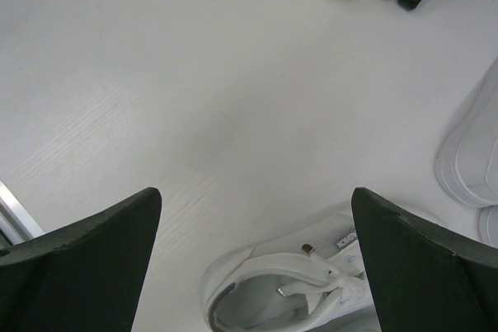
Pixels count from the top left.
Q1. Shifting my gaze from the white sneaker at (x=284, y=286) to the shoe at (x=481, y=165) in this shot, do my eyes move right or left?
Options: left | right
A1. right

Q2. Suppose a gust pushed the white sneaker at (x=284, y=286) leftward in the camera's view. Would that bring it nearer to the shoe at (x=481, y=165) side to side?
Options: yes | no
A2. no

